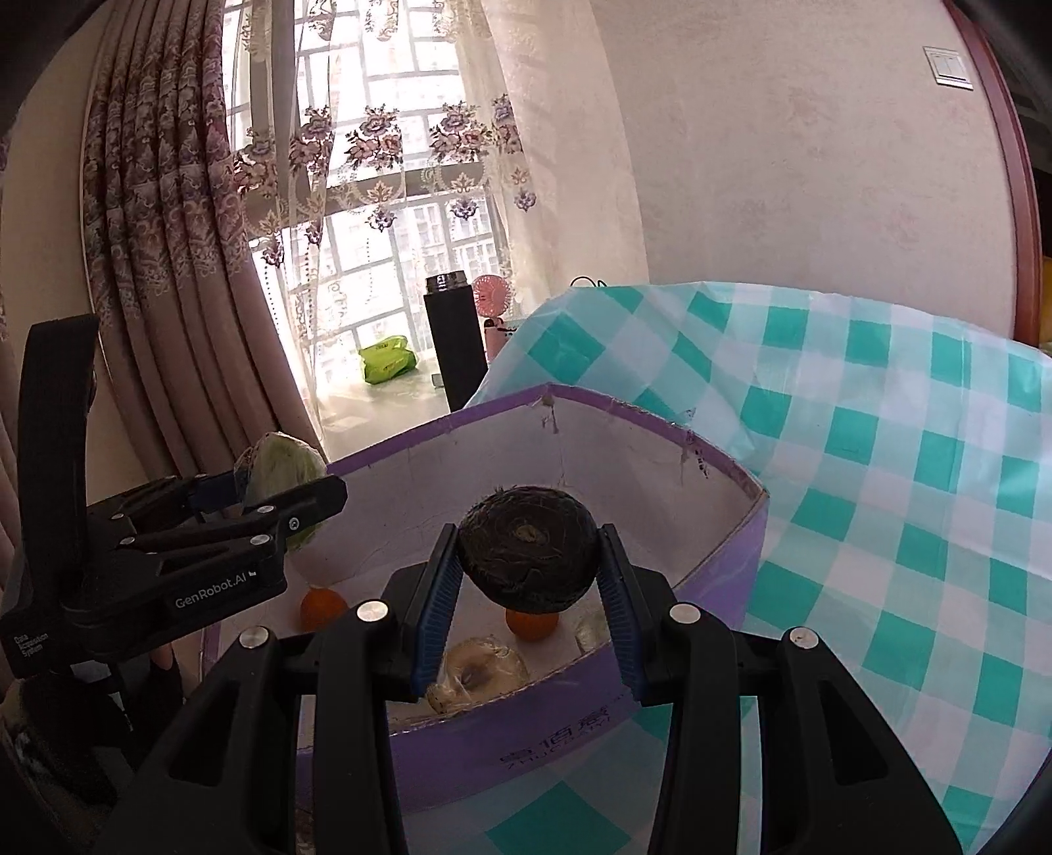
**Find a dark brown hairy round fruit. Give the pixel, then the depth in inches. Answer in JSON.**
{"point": [526, 549], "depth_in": 4}

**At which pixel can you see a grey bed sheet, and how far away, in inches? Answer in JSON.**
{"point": null, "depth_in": null}

